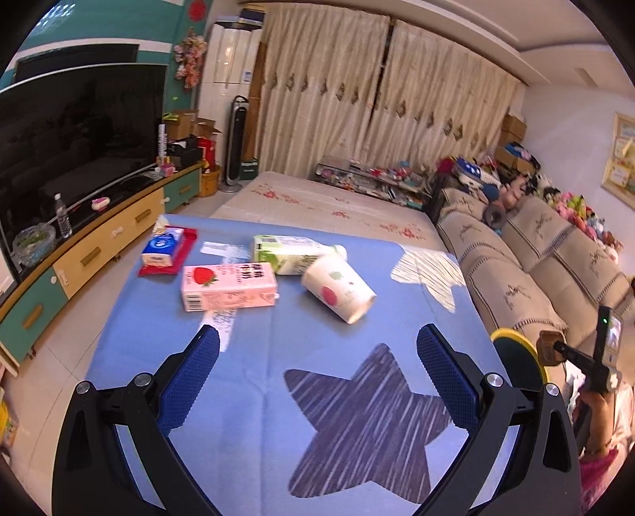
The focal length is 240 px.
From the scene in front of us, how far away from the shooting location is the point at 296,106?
235.4 centimetres

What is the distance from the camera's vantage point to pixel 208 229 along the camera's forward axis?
0.418 m

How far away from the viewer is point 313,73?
83.37 inches

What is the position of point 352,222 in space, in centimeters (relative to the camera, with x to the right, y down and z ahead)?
(28.6, -30.2, 185.7)

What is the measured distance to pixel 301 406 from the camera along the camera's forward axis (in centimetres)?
22.5

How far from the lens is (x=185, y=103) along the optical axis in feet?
5.983

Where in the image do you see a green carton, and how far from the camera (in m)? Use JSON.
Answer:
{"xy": [290, 254], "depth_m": 0.354}

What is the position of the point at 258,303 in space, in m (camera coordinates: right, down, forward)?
(-0.075, 0.056, 0.318)

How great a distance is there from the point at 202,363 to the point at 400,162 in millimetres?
3039

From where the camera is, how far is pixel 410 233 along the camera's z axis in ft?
6.321

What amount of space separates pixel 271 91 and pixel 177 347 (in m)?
2.912

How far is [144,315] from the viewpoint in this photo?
0.260 meters

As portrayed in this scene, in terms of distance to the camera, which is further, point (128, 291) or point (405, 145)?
point (405, 145)

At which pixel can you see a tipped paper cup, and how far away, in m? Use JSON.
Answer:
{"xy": [339, 287], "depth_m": 0.311}

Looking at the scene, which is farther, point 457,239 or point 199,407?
point 457,239

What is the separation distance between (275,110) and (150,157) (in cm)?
155.4

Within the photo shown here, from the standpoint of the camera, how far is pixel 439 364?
83 millimetres

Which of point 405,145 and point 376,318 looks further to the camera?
point 405,145

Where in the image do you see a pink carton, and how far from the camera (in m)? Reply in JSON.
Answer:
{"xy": [228, 287], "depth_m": 0.288}
